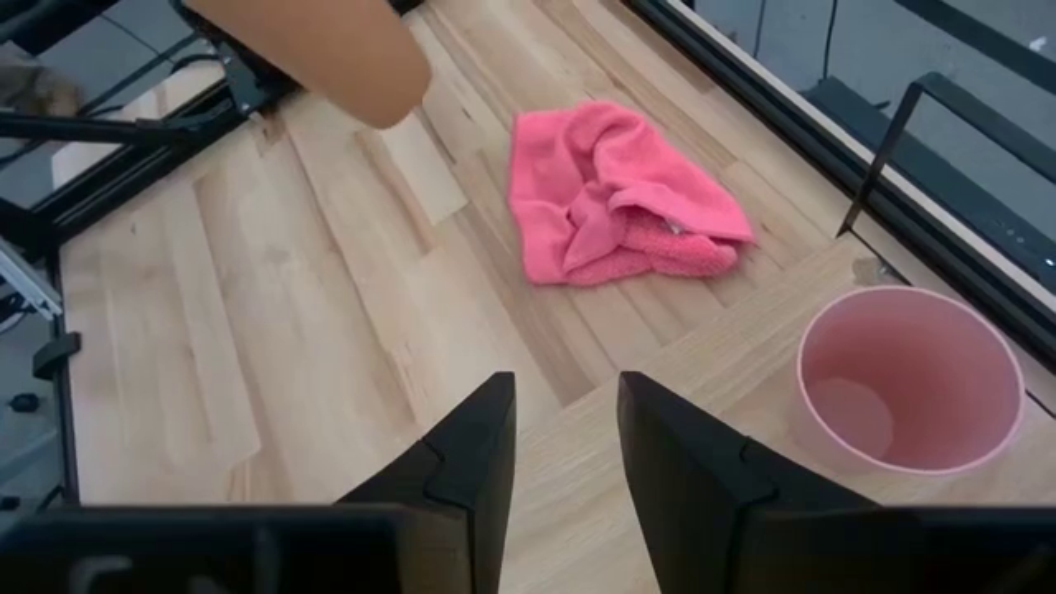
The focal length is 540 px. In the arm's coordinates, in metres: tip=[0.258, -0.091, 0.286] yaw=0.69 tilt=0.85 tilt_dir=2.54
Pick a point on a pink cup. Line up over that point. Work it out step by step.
Pink cup: pixel (911, 378)
Where the gripper would land: (665, 507)
Error right in the image ~ 0.137 m
Error up in the image ~ 0.054 m
Image right, in the arm's axes = (cos(yaw), sin(yaw)) = (cos(0.69), sin(0.69)) = (0.771, 0.637)
Image up, in the arm's axes = (-sin(yaw), cos(yaw)) = (-0.637, 0.771)
Move = error right * image right + error up * image up = 0.137 * (0.771, 0.637) + 0.054 * (-0.637, 0.771) = (0.071, 0.129) m
New position = tip + move = (0.258, -0.091) + (0.071, 0.129) = (0.329, 0.038) m
Length of the move = sqrt(0.071**2 + 0.129**2) = 0.147 m
Lined up before moving (within 0.02 m)? 0.147 >= 0.02, so no
